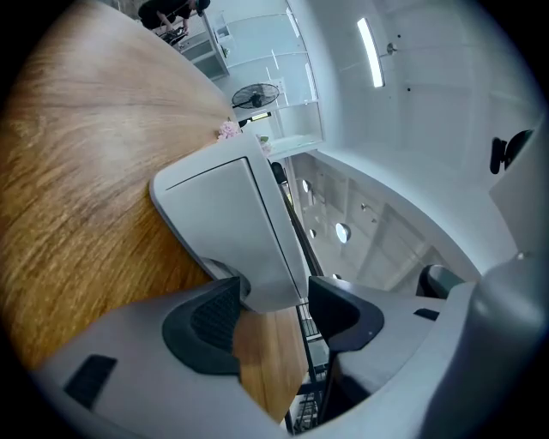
<question>Depth check: is the spot at pixel 347,164 in front of the spot at pixel 316,200 from the camera's point of view? Return JSON.</question>
<answer>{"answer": true}</answer>
<question>Is the spot at pixel 280,182 nearer to the point the photo was taken from than the spot at pixel 227,267? Return JSON.</question>
<answer>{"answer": false}</answer>
<question>Distance of the spot at pixel 337,117 from the lens in m? Return JSON.</question>
<answer>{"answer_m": 2.22}</answer>
<question>How far is the spot at pixel 205,112 from me, looking through this camera in m? Return JSON.</question>
<answer>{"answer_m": 0.20}</answer>
<question>How far off is the spot at pixel 294,117 from whoever took this picture in m? Return JSON.</question>
<answer>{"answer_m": 3.05}</answer>
